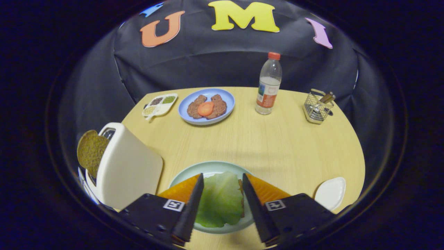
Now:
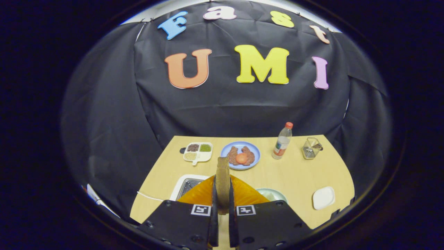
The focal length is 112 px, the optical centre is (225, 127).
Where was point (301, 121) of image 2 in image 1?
[303, 77]
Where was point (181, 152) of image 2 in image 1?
[144, 108]
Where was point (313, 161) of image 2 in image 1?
[320, 127]
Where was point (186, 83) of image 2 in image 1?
[157, 41]
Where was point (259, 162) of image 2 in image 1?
[233, 115]
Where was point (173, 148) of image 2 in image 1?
[140, 106]
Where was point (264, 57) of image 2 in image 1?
[244, 8]
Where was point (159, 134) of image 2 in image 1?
[137, 97]
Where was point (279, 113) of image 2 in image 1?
hidden
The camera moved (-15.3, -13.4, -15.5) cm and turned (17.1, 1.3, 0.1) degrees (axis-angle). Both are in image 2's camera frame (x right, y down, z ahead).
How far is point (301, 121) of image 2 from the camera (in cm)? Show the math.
Same point in image 1: (303, 77)
Lens distortion: too large to triangulate
Estimated depth ≈ 74.9 cm
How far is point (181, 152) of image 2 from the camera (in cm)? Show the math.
Same point in image 1: (144, 108)
Lens distortion: too large to triangulate
Estimated depth ≈ 59.3 cm
